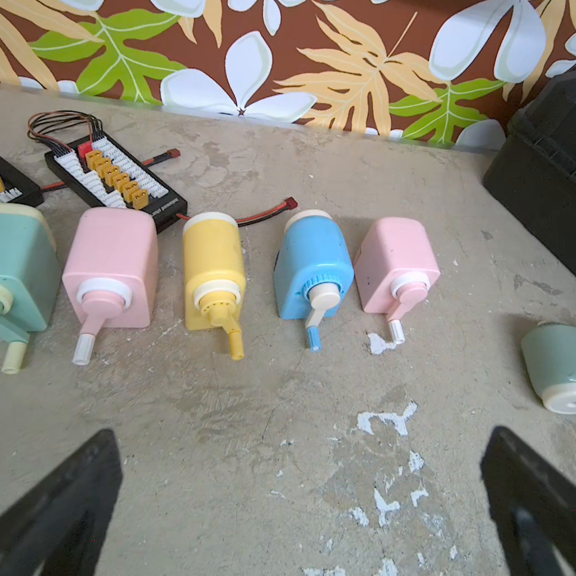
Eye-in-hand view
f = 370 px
Prompt: What's the camera's distance to the pink sharpener at (396, 269)? Use centimetres. Answer in JSON.
Response: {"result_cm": 32.9}

Prompt: What direction, left or right, puts the gripper in line with the pink sharpener at (396, 269)? Answer in JSON.
Response: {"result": "right"}

